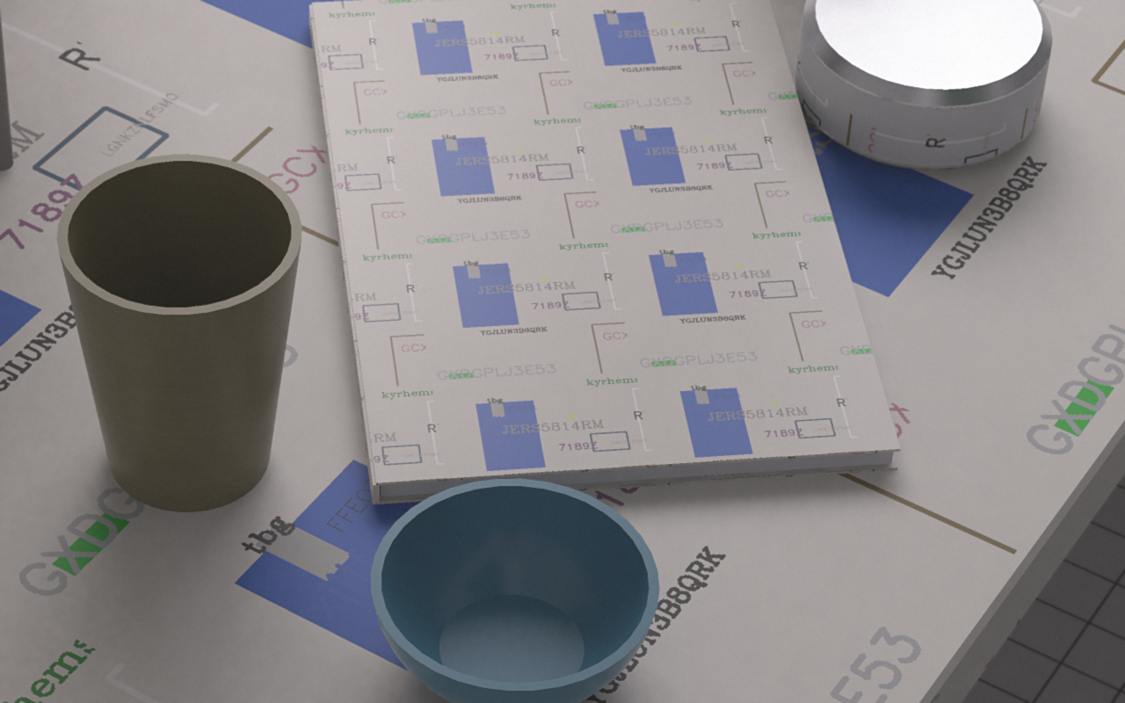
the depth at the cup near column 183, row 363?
~96.5 cm

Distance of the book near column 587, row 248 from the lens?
~109.9 cm

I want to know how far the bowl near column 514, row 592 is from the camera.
~99.4 cm

